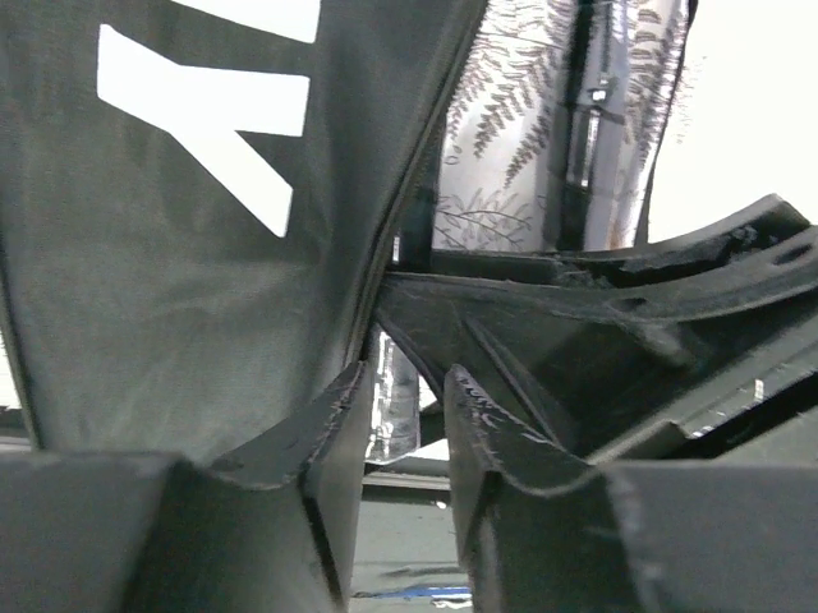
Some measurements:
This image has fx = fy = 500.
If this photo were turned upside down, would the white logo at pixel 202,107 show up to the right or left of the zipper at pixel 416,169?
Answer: right
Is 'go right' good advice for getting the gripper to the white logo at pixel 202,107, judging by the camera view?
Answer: no
